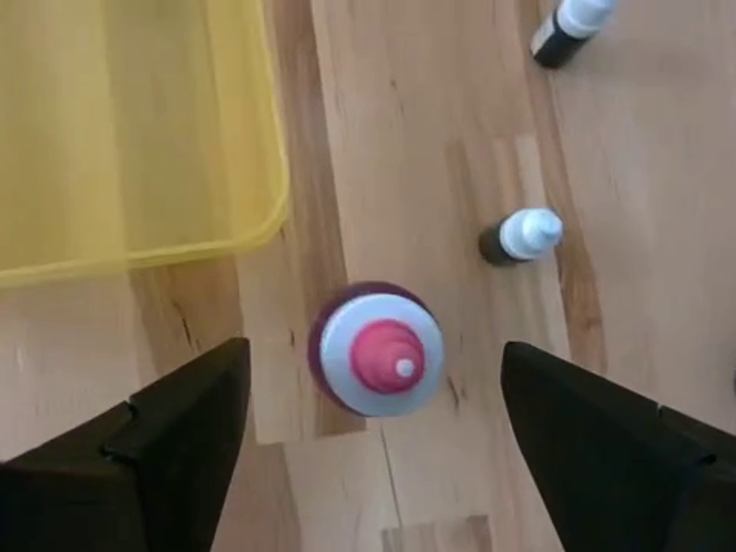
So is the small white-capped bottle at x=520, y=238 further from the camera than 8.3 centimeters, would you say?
Yes.
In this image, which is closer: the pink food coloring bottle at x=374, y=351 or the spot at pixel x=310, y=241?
The pink food coloring bottle at x=374, y=351.
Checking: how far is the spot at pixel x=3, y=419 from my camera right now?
18.6 centimeters.
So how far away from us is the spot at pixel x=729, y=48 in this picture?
22.6 centimeters.
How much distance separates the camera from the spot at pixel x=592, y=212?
21.5 centimeters.
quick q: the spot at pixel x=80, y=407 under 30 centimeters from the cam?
Yes.
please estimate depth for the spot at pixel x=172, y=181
19.8 centimeters.
